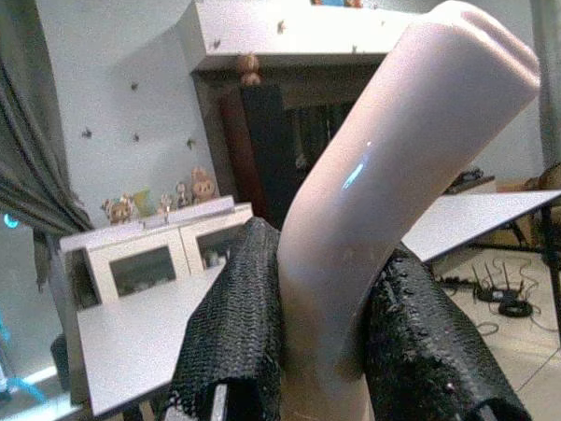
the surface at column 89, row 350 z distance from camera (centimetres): 81.3
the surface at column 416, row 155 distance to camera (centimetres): 6.6
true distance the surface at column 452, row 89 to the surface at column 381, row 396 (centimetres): 5.2
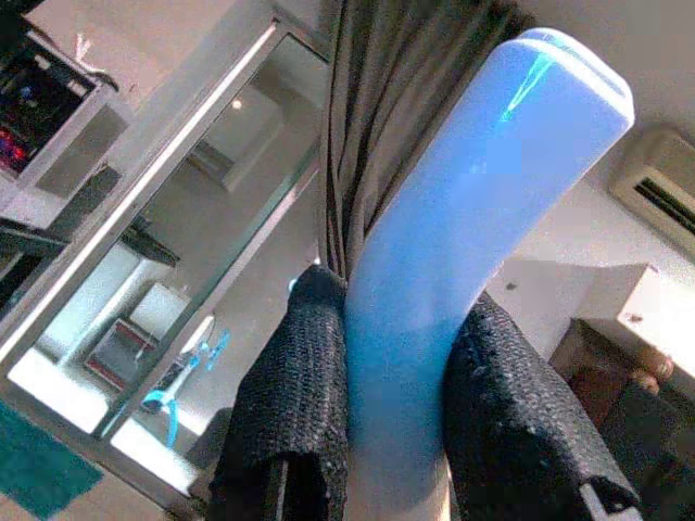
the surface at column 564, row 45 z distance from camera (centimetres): 7.0
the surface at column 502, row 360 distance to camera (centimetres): 6.3
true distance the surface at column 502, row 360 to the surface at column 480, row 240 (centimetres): 1.9
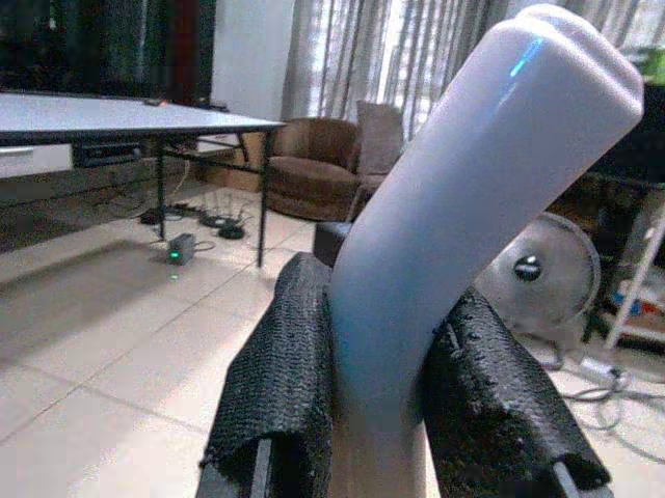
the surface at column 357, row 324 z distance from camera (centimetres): 7.1
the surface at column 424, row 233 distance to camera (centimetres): 6.6
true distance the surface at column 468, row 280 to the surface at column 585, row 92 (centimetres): 3.3
